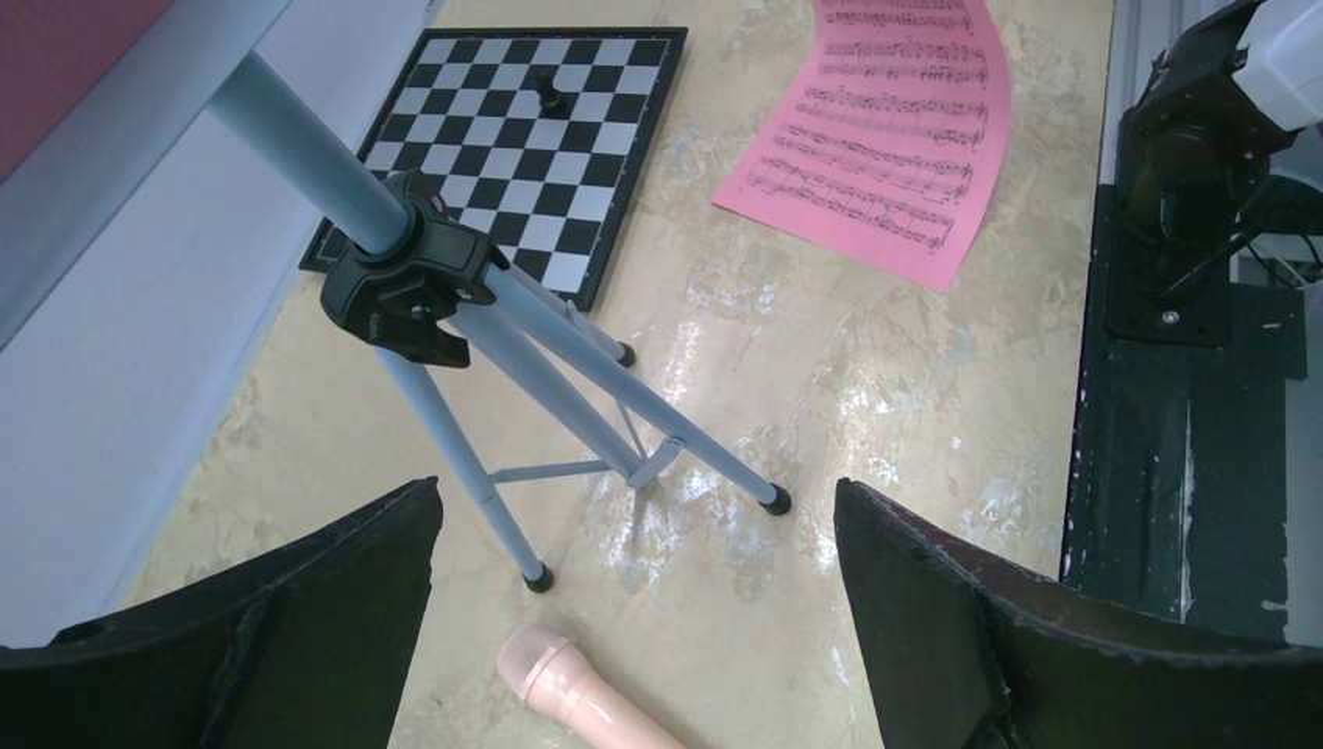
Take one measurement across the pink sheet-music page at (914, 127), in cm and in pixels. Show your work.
True size ≈ 19.7 cm
Endpoints: (794, 81), (1001, 161)
Size in the image = sqrt((1001 - 794)^2 + (161 - 81)^2) = 222 px
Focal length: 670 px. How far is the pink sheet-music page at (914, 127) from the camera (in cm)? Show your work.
Depth = focal length * true size / size in the image = 670 * 19.7 / 222 = 59.5 cm
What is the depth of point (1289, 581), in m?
0.380
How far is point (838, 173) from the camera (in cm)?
56.9
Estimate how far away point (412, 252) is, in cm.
21.4
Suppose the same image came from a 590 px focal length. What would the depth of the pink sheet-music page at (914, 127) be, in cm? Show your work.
Depth = focal length * true size / size in the image = 590 * 19.7 / 222 = 52.4 cm
